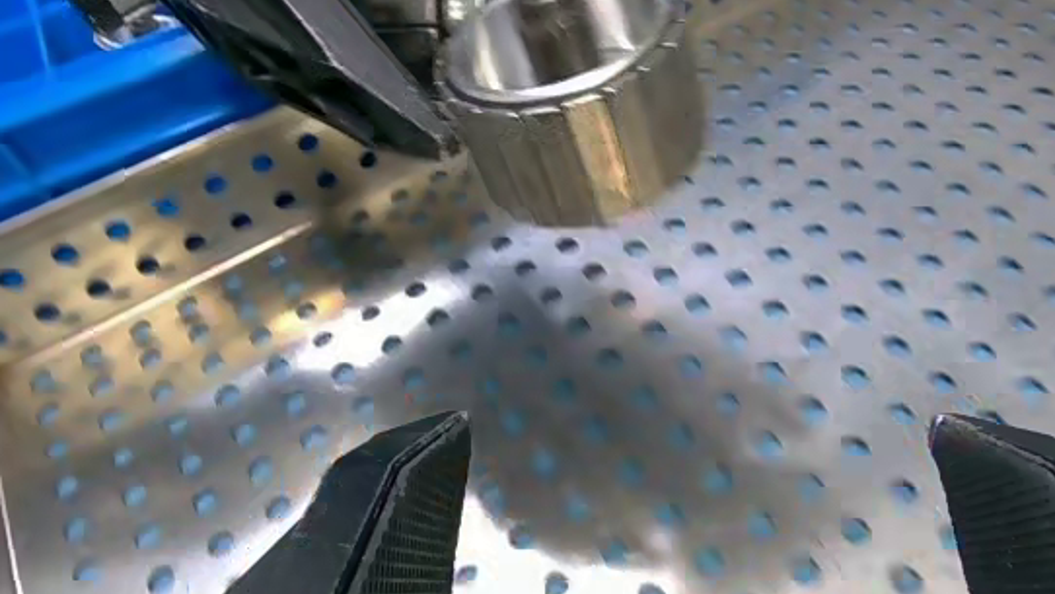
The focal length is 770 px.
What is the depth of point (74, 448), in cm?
19.7
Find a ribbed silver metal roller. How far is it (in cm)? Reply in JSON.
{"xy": [569, 88], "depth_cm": 9.6}
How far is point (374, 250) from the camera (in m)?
0.23
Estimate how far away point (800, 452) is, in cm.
18.0
